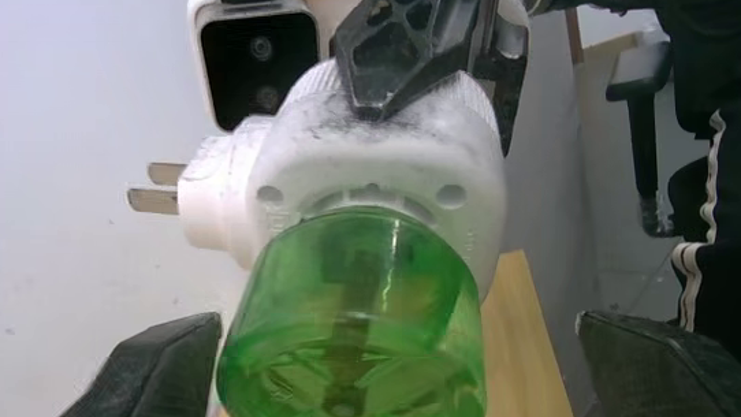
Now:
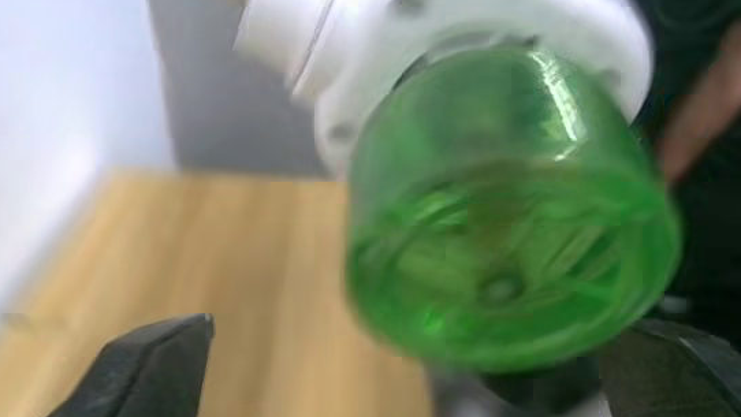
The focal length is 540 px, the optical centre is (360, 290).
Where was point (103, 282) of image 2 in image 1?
hidden
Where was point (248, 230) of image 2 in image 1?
hidden
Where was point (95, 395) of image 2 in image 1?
on the gripper
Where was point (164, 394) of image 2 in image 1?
on the gripper
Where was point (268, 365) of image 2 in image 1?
out of view
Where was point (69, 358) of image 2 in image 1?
out of view
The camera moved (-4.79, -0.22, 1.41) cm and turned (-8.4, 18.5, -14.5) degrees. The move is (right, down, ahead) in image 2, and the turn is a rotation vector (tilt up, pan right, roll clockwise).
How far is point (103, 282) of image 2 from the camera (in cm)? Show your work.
In image 1: hidden, so can't triangulate
Depth: about 41.1 cm
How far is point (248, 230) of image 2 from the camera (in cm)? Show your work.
In image 1: hidden, so can't triangulate
Depth: about 47.3 cm
